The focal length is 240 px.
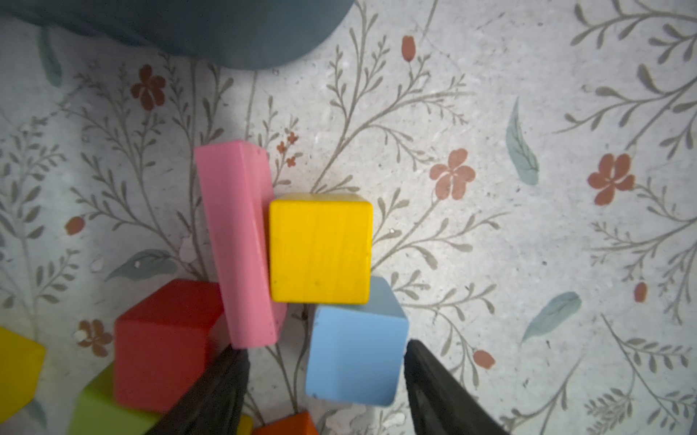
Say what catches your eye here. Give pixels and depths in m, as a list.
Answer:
- red cube [166,342]: 0.080 m
- pink brick [237,244]: 0.078 m
- yellow cube [320,248]: 0.082 m

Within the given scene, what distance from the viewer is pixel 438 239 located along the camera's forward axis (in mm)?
106

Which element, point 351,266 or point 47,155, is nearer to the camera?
point 351,266

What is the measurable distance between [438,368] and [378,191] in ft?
0.205

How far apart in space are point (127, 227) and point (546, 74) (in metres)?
0.189

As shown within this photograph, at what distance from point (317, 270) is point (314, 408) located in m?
0.076

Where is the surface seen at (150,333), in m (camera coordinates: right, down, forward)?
(-0.060, 0.036, 0.080)

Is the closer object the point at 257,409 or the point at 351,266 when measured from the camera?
the point at 351,266

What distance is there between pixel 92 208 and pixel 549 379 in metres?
0.222

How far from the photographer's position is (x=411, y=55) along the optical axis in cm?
9.9

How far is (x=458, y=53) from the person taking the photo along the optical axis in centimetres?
9.9

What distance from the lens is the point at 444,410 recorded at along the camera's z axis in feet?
0.200

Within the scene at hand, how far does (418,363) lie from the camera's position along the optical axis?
0.077 m

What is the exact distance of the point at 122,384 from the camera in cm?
8.2

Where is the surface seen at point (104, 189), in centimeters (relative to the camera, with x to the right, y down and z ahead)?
(-9.9, -1.1, 10.7)

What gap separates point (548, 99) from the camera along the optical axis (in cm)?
10.1

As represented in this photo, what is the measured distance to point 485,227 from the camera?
0.107m
